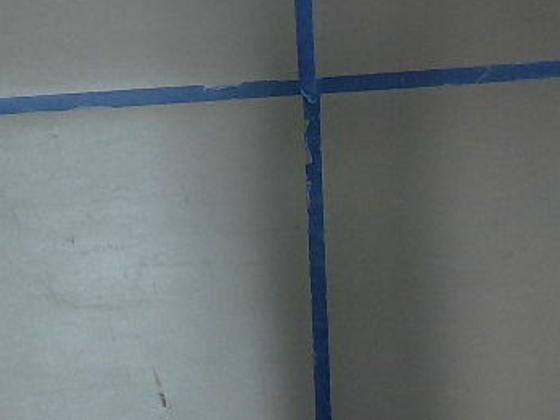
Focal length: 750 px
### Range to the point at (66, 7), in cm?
42.7

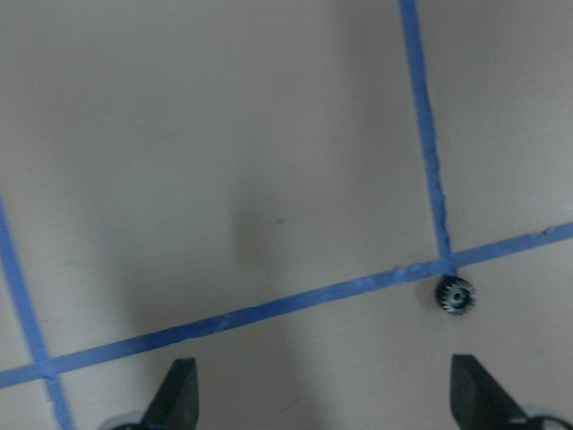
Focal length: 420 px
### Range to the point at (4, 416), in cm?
24.1

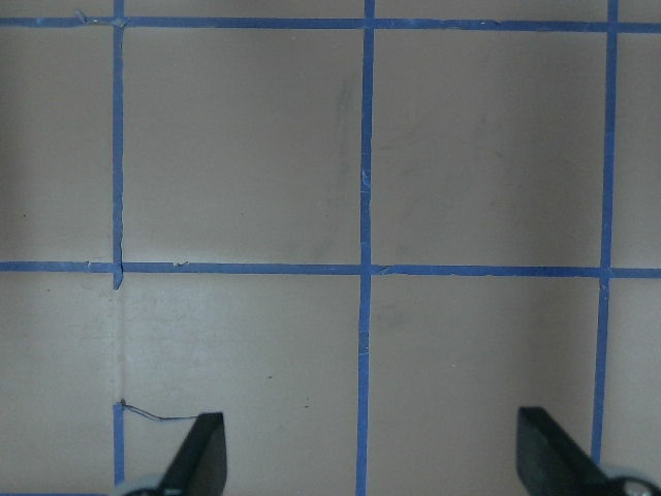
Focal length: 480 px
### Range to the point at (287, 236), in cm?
47.4

